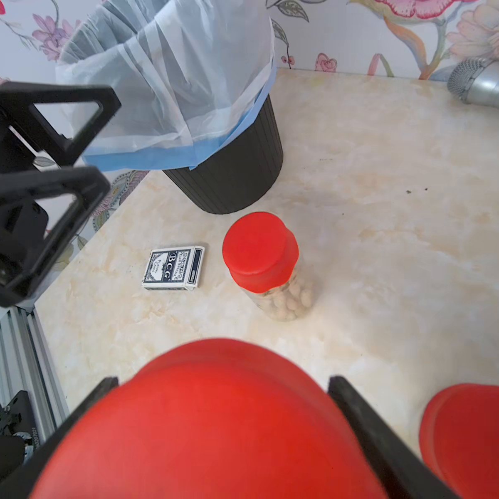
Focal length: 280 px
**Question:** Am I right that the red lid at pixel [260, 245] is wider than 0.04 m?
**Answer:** Yep

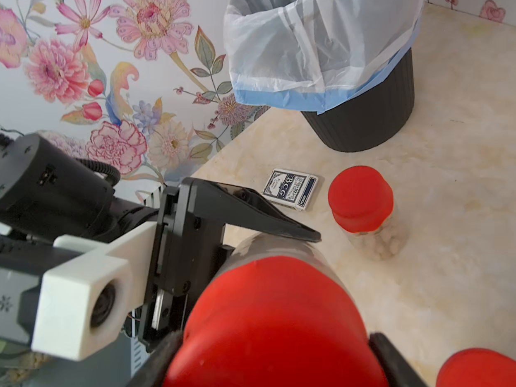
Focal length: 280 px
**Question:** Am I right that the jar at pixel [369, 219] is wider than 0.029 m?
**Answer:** Yep

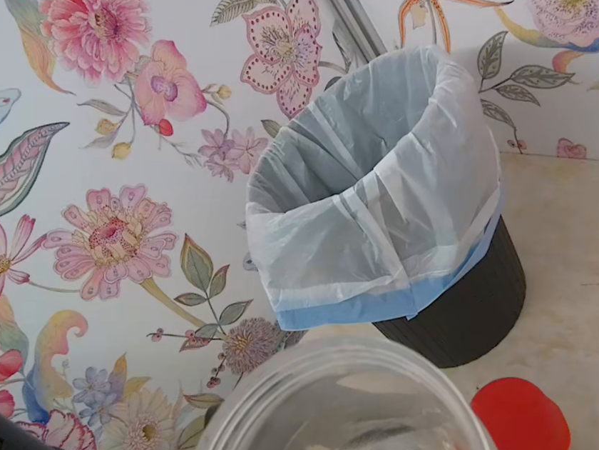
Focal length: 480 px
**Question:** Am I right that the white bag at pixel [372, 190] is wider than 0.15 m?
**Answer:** Yep

